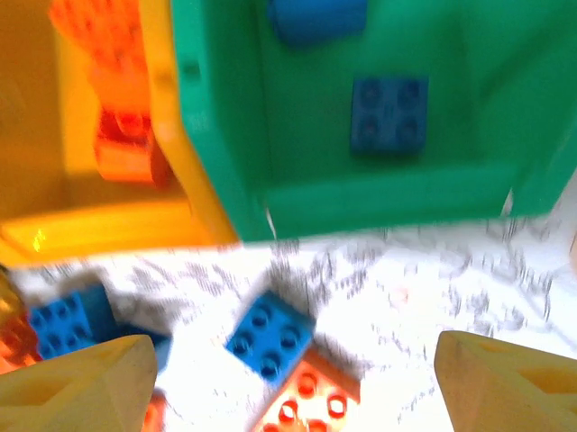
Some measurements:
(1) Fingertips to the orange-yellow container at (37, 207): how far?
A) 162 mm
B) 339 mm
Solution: A)
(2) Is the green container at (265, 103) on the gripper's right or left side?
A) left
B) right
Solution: A)
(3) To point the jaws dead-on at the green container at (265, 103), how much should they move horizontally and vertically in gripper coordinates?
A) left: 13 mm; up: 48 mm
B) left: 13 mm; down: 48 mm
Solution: A)
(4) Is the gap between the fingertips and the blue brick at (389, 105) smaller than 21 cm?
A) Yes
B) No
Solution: A)
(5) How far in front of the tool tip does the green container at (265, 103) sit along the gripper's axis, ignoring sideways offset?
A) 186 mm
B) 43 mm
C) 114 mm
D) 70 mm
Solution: C)
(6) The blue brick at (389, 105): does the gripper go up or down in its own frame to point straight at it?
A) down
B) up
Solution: B)
